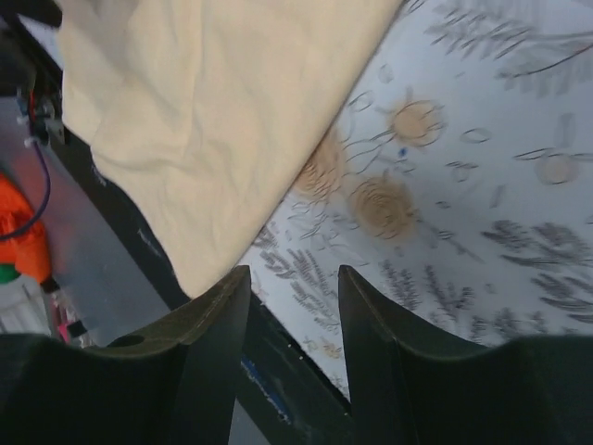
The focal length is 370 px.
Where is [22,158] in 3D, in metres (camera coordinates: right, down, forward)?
(-0.415, -0.102, 0.544)

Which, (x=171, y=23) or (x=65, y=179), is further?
(x=65, y=179)

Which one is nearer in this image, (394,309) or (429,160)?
(394,309)

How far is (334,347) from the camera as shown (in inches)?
8.18

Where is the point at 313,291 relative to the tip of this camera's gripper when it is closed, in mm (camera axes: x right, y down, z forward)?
(11, 17, 54)

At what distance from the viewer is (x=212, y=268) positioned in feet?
0.783

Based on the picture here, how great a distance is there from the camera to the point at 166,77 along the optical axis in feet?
0.737

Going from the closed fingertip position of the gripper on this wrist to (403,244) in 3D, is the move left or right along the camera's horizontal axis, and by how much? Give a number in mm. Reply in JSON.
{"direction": "right", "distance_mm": 47}

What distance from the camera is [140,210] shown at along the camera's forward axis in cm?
31.9

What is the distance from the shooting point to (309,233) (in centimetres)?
18.9

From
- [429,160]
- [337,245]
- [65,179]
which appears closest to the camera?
[429,160]

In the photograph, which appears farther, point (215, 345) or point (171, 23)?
point (171, 23)

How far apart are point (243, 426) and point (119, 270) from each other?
220mm

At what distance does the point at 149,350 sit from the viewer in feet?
0.207

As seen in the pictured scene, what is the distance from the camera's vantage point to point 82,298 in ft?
1.957

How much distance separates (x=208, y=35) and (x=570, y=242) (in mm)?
184

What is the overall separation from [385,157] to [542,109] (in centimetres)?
5.4

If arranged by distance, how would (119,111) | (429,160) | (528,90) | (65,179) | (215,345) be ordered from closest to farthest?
(215,345)
(528,90)
(429,160)
(119,111)
(65,179)

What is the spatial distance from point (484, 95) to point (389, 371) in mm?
94

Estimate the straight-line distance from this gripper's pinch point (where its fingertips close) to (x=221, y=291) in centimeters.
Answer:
4.5

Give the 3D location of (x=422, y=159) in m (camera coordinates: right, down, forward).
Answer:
(0.047, -0.025, 0.136)

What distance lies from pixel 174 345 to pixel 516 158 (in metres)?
0.114

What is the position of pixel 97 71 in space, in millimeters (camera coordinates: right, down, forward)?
(-155, -121, 281)

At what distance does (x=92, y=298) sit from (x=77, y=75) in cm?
36.9

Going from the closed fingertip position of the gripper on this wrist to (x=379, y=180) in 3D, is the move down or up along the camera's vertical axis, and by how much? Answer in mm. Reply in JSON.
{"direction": "up", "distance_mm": 38}

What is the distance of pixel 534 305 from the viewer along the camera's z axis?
0.418 ft

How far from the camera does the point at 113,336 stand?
0.545m
